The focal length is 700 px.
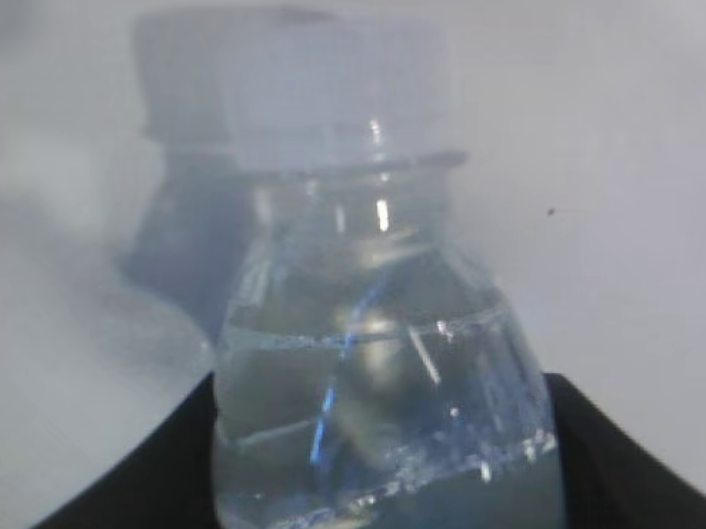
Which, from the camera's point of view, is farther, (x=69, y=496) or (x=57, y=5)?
(x=69, y=496)

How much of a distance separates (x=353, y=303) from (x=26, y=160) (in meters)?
0.057

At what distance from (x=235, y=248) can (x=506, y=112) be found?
5.1 cm

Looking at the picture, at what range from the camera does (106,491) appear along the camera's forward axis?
0.276ft

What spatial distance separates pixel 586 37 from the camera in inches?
4.42

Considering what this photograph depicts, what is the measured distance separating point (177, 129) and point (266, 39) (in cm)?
2.0

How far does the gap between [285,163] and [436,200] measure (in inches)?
1.05

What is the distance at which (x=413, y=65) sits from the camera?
113 millimetres

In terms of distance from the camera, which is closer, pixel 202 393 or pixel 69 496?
pixel 202 393

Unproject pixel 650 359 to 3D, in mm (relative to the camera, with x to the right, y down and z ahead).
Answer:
(55, 17, 130)

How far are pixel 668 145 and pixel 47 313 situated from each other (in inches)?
4.27

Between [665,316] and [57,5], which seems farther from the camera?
[665,316]

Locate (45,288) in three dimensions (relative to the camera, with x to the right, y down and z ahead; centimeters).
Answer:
(-5.1, 0.4, 11.9)

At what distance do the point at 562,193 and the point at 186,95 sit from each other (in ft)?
0.212

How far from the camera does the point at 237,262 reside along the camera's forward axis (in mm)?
121

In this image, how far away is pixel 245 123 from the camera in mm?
114

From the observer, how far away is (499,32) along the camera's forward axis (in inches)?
4.38

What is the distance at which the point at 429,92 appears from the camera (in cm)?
11.5

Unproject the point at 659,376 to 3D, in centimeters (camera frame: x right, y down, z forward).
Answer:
(5.7, 2.1, 13.1)

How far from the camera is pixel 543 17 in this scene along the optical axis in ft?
0.364

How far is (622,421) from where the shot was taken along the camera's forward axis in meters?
0.133
